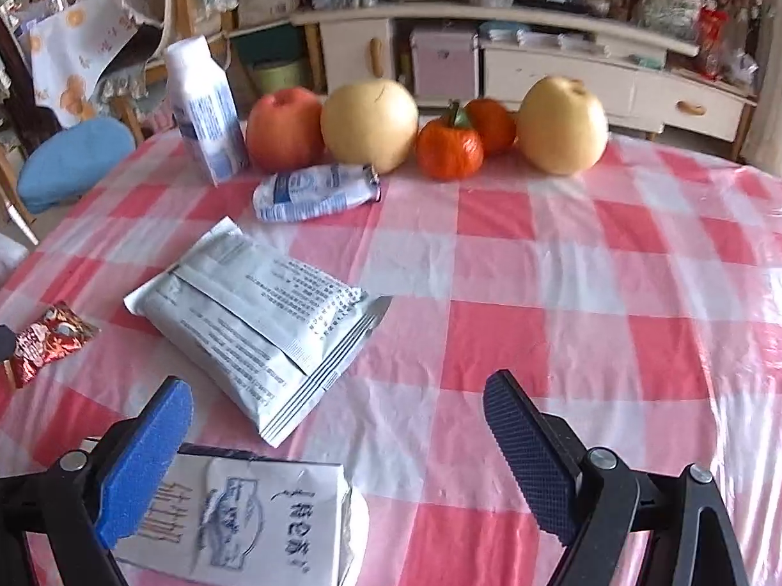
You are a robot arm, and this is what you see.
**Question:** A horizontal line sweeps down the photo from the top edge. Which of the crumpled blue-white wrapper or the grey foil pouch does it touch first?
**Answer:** the crumpled blue-white wrapper

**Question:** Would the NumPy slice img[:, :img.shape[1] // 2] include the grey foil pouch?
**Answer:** yes

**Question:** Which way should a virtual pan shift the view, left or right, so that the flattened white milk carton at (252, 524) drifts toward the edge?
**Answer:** right

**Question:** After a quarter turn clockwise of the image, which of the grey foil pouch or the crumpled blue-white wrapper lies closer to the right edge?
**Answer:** the crumpled blue-white wrapper

